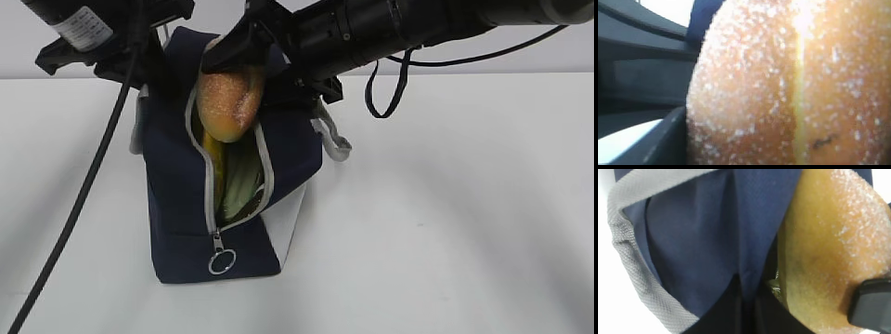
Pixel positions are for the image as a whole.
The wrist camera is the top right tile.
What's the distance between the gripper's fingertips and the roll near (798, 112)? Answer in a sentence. It measures 3.4 cm.
